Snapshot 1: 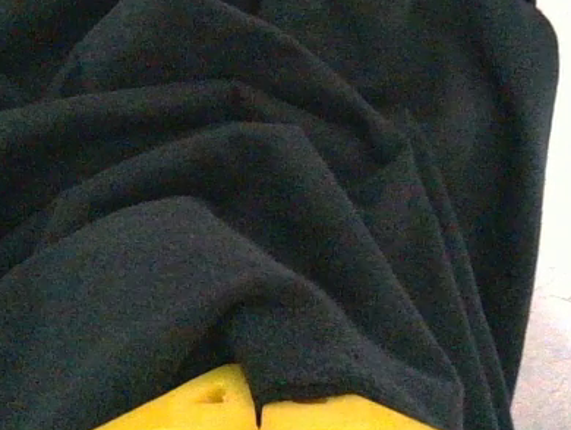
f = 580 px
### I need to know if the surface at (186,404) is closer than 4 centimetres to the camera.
no

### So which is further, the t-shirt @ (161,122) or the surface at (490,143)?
the surface at (490,143)

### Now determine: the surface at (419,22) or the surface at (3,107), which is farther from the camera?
the surface at (419,22)

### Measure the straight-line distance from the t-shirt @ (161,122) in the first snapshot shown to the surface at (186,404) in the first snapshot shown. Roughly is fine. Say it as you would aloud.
twelve centimetres

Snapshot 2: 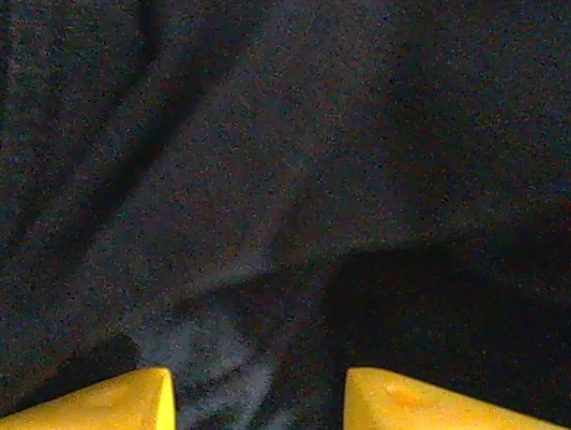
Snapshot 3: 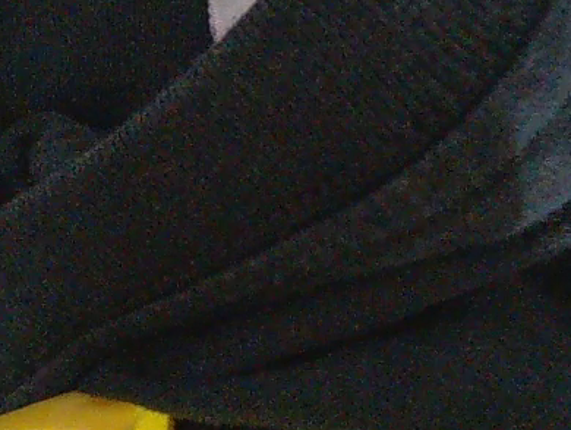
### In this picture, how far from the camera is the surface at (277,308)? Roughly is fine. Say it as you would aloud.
seven centimetres

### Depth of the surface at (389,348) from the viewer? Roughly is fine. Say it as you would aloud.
seven centimetres

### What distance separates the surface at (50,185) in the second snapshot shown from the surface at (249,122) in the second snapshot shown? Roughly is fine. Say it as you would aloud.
three centimetres

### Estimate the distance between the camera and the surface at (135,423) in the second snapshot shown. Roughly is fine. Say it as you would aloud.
seven centimetres

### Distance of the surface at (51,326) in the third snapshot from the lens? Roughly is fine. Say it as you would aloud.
seven centimetres

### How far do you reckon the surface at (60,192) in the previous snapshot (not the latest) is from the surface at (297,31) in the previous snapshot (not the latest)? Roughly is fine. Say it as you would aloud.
four centimetres

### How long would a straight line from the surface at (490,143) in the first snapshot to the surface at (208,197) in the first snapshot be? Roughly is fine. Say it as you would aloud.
eleven centimetres

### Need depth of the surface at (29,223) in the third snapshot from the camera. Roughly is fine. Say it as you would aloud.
seven centimetres

